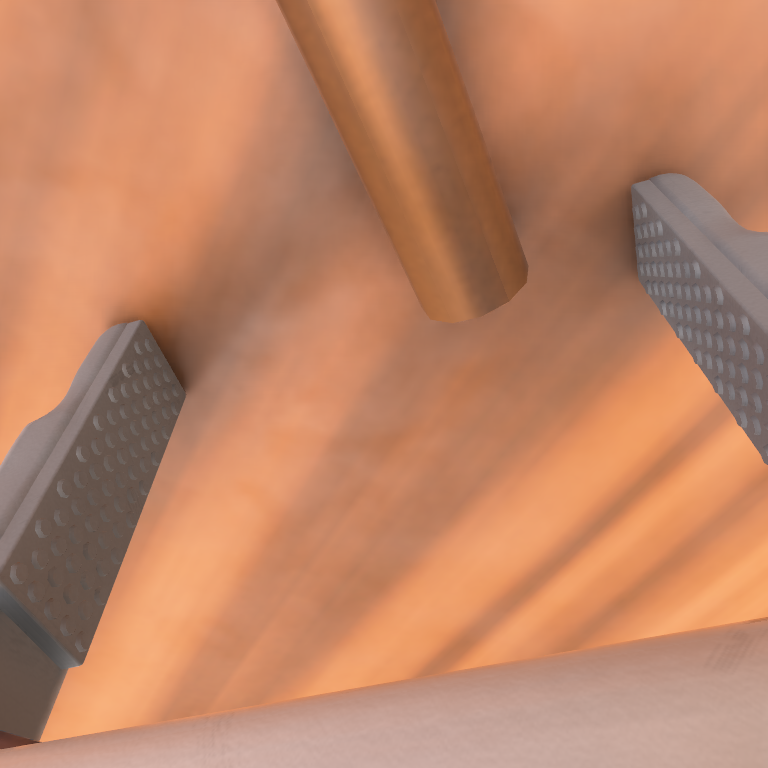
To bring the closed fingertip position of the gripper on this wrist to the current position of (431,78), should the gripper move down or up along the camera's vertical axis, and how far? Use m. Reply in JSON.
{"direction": "up", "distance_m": 0.028}

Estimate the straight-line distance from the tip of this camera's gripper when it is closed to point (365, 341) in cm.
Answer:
1.2

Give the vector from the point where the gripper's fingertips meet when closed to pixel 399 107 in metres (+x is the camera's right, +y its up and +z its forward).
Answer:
(0.002, 0.023, -0.044)

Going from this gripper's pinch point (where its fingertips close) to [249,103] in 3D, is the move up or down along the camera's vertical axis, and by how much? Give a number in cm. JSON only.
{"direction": "up", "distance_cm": 3.3}

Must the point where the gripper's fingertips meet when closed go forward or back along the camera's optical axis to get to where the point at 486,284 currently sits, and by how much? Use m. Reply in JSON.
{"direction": "back", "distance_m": 0.025}

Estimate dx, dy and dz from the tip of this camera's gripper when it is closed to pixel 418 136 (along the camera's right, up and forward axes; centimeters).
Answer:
(0.5, 2.0, -4.1)

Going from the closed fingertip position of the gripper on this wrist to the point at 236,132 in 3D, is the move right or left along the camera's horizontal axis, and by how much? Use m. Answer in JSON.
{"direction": "left", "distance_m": 0.028}

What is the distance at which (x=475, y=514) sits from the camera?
0.607ft

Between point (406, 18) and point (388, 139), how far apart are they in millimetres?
17

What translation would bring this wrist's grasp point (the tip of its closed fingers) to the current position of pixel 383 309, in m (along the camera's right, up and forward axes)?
(-0.001, -0.002, 0.002)

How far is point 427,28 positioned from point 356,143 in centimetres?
2.0

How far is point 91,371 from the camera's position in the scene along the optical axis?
13.2cm

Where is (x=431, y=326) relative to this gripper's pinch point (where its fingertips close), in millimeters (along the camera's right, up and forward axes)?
(10, -5, 5)

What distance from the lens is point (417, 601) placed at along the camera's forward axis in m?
0.21

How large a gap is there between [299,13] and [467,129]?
0.03 meters

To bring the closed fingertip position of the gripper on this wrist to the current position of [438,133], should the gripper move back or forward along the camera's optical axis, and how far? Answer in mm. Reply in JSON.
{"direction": "back", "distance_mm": 40}

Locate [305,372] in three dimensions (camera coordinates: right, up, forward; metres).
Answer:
(-0.018, 0.003, 0.157)

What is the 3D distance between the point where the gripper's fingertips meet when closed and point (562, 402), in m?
0.05

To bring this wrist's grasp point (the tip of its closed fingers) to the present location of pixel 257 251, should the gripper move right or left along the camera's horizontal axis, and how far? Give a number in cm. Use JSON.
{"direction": "left", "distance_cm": 2.7}

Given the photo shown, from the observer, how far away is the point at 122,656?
223 mm
